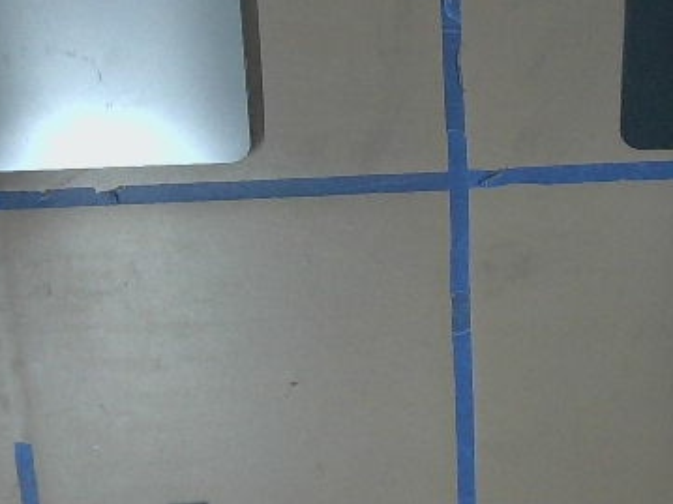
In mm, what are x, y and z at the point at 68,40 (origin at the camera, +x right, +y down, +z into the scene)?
(-133, -106, 441)

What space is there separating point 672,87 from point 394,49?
143 millimetres

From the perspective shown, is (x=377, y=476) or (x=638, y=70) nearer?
(x=638, y=70)

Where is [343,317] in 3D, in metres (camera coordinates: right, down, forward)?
(0.004, 0.035, 0.476)

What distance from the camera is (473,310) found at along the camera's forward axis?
18.51 inches

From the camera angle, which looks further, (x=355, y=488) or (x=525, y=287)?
(x=355, y=488)

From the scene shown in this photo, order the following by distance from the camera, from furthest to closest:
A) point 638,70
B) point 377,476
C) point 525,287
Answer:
point 377,476
point 525,287
point 638,70

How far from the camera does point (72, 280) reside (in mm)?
481

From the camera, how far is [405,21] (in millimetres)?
433

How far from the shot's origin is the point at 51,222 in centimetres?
47.4

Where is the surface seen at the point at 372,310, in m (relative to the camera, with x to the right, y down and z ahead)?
(0.019, 0.031, 0.474)

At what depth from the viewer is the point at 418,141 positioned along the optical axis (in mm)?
448

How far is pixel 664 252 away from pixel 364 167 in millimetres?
166

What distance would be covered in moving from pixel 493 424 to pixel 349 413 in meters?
0.08

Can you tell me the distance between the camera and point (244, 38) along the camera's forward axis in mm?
439

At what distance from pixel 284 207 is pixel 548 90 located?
0.493 feet

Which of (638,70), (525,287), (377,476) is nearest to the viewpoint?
(638,70)

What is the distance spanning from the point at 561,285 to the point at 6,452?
32.2cm

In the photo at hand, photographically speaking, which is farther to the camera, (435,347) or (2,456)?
(2,456)

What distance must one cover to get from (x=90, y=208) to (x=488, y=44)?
8.84 inches

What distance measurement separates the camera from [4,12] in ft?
1.44

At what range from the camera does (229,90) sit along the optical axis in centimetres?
44.3

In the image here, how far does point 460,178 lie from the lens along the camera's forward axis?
0.45 m
